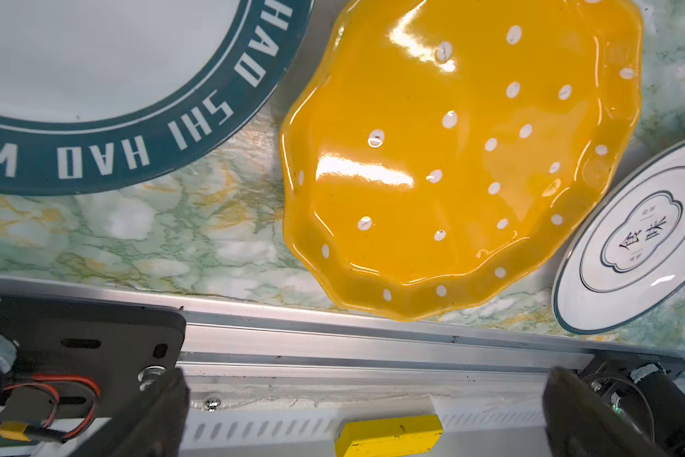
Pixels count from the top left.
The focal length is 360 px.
hand lateral shift for the yellow white-dotted plate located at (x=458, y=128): right: 0.053 m
the yellow white-dotted plate distance along gripper axis: 0.123 m
